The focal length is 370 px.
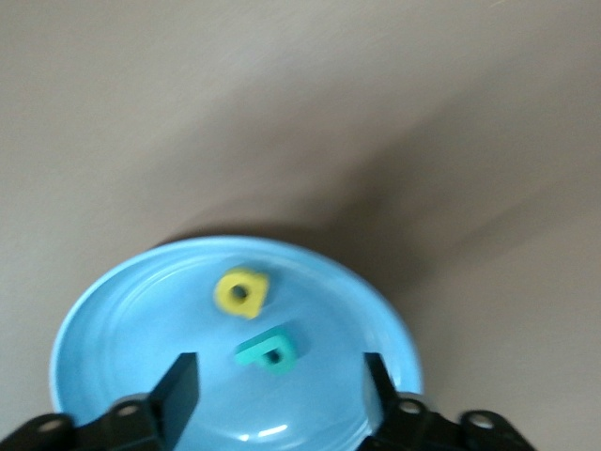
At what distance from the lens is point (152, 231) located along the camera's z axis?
0.618ft

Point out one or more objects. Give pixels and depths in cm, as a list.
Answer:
- blue plate [113,319]: 18.9 cm

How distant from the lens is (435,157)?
0.176m

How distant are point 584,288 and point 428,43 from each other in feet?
0.521

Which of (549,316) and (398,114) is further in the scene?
(549,316)

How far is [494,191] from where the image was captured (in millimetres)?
182

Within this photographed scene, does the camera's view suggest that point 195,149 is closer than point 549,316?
Yes

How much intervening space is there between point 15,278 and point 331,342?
177 millimetres

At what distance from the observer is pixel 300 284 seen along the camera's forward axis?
0.185 meters

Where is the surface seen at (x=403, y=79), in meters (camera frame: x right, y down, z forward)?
(0.045, -0.068, 0.164)

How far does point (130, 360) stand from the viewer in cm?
20.3

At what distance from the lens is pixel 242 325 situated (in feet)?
0.652

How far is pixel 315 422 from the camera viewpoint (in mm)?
222

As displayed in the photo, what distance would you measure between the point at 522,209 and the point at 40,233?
9.85 inches

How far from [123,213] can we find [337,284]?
0.114 meters

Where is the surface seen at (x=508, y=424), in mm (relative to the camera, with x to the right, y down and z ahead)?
(58, 55, 102)

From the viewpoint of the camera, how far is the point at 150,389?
21.2 cm

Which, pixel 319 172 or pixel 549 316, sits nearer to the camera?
pixel 319 172
